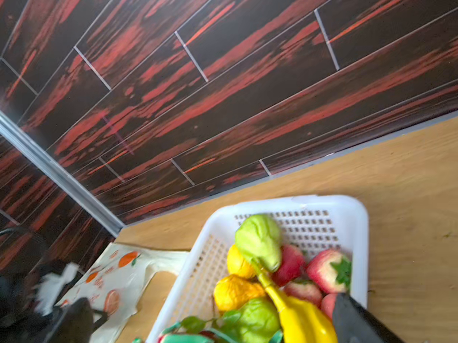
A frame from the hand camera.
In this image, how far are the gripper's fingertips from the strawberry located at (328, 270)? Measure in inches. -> approx. 10.7in
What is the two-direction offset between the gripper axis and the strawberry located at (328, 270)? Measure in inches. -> right 5.9in and down 6.3in
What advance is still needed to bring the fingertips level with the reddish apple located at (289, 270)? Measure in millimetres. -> approx. 184mm
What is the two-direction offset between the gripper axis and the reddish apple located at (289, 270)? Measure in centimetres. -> right 11.3cm and down 18.7cm
